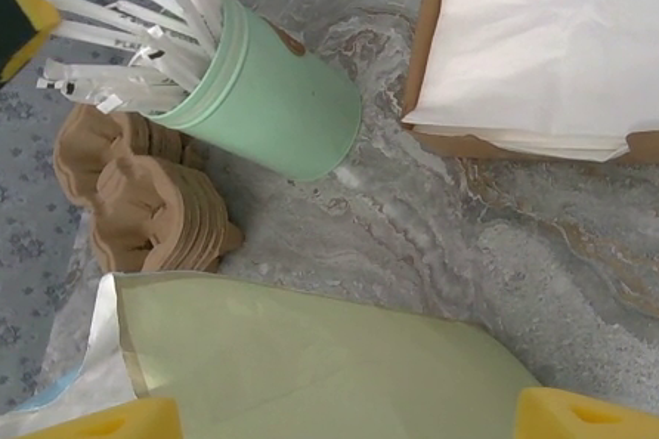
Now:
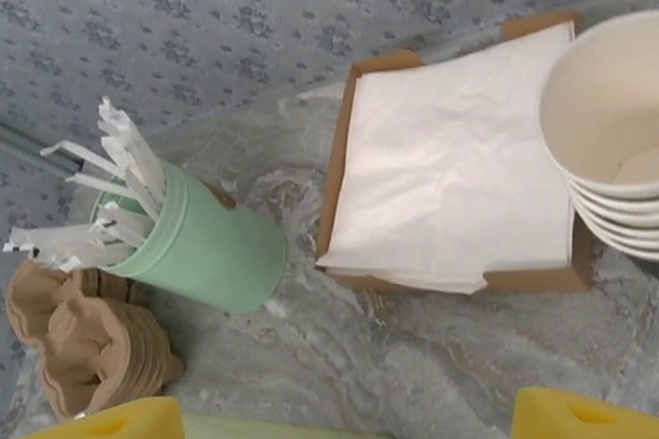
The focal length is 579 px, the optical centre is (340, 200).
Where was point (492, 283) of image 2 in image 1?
[635, 148]
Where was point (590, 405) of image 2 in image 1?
on the gripper
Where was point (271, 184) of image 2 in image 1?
[344, 33]
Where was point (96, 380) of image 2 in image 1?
[149, 245]
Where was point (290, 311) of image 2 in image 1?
[364, 180]
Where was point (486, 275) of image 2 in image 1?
[631, 138]
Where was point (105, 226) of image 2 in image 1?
[150, 58]
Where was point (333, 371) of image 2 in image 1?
[413, 250]
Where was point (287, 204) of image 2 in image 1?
[363, 57]
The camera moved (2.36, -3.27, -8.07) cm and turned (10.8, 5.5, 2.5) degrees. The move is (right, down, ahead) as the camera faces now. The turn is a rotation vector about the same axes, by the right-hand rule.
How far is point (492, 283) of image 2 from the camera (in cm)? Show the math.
Match in image 1: (635, 148)
Lens distortion: small
Corrected for the turn = (635, 148) rotated by (-10.8, -5.5, -2.5) degrees = (568, 246)
Disparity in x = 568 - 492 = 76 px
Pixels from centre = 568 - 340 = 228 px
Depth = (focal length * move right - pixels from centre * move ahead) / disparity = (579 * 2.36 - 228 * (-8.07)) / 76 = (1366.44 - (-1839.96)) / 76 = 3206.4 / 76 = 42.2 cm
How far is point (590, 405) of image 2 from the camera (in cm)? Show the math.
Match in image 1: it moves with the camera, so can't triangulate
Depth by eye: about 8.2 cm
